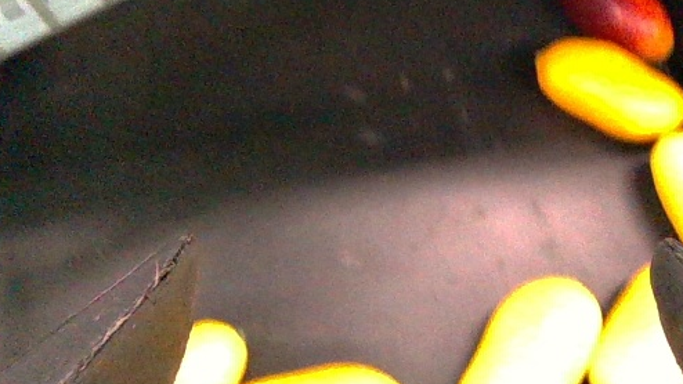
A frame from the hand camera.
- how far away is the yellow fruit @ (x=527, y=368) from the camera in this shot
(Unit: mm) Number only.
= 343
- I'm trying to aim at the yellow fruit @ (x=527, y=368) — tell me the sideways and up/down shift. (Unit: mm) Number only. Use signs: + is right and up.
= 84, -230
